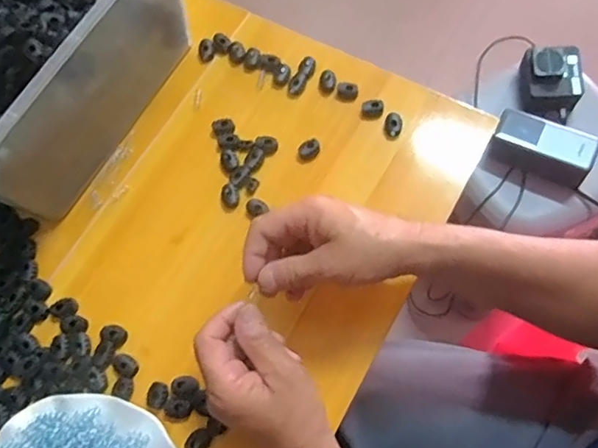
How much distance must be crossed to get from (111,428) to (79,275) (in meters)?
0.14

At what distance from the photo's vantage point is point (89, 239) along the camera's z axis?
1.715 feet

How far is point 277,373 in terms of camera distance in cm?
38.5

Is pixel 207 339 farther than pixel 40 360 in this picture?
No

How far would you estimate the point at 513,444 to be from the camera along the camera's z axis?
1.536ft

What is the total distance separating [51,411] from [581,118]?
0.71 metres

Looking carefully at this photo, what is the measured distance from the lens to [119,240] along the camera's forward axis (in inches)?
20.54

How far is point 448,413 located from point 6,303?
1.368 ft

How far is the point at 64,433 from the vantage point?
0.44 meters

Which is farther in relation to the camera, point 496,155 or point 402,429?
point 496,155

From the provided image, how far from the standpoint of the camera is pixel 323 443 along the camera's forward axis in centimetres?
38.3

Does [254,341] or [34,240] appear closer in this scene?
[254,341]

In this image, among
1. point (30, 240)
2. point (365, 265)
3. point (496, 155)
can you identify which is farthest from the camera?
point (496, 155)

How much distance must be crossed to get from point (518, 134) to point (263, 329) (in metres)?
0.46

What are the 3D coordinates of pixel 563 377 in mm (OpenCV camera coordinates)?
(256, 148, 489)

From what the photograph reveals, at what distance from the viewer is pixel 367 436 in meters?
0.50

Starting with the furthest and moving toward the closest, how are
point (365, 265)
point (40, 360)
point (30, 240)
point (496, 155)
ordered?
point (496, 155)
point (30, 240)
point (40, 360)
point (365, 265)

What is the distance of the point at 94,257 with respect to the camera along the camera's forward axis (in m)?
0.51

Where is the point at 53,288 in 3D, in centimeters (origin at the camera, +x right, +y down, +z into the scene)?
(-22.1, 5.9, 50.6)

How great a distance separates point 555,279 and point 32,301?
1.472 ft

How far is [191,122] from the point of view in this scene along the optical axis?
1.829ft

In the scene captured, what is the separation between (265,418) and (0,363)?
261 millimetres

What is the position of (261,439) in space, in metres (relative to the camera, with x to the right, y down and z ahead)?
(-0.026, 0.154, 0.381)
